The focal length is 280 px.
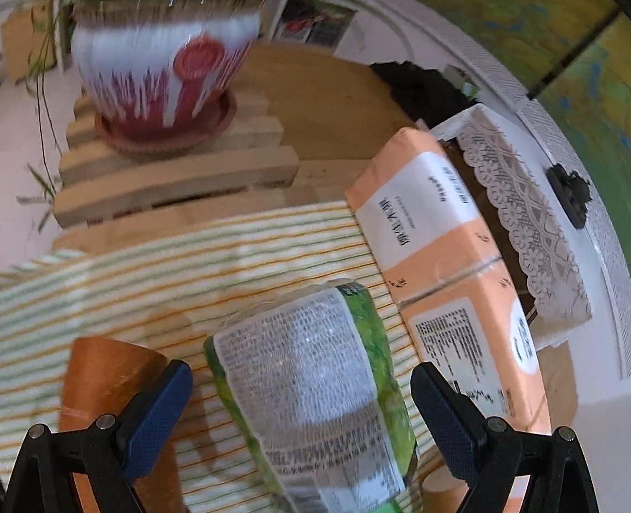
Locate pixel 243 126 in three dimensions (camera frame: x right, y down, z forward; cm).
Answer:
(-7.5, -14.2, 27.5)

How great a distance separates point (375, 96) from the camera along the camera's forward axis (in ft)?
3.435

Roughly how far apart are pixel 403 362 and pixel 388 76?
4.587 feet

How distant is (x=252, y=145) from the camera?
268 millimetres

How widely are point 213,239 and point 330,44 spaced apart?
2.510 metres

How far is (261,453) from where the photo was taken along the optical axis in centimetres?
9.3

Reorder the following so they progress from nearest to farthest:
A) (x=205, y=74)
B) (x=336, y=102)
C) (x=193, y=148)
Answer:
(x=205, y=74), (x=193, y=148), (x=336, y=102)

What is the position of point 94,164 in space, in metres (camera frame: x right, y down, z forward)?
(-0.205, -0.093, 0.195)

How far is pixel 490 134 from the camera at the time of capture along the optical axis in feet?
2.197

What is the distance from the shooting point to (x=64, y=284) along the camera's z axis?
0.130m

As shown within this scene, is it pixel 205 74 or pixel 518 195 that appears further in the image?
pixel 518 195

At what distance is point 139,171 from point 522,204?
86.8 centimetres

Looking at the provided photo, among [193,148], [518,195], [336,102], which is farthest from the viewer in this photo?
[336,102]

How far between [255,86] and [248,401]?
1.179ft

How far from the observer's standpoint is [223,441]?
0.437 ft

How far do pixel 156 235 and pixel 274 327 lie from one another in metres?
0.127

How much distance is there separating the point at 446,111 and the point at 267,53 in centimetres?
75.7

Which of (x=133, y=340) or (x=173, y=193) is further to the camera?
(x=173, y=193)

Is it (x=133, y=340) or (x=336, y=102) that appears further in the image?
(x=336, y=102)

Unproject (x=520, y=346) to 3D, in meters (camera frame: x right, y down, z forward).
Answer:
(0.136, 0.055, 0.141)

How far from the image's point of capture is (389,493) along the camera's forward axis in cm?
8.4

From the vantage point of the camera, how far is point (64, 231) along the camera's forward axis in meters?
0.170

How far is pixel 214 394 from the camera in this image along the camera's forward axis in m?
0.144
